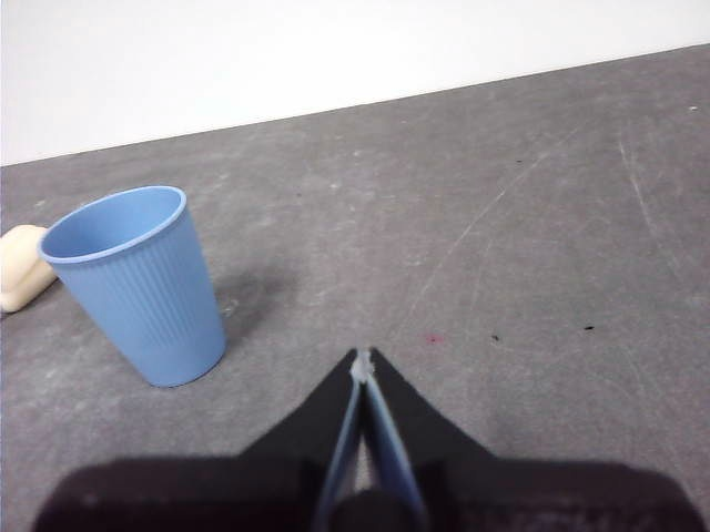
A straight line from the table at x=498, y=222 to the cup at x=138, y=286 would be 26 cm long.
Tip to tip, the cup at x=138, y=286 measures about 12 cm.
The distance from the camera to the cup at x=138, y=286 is 26 cm.
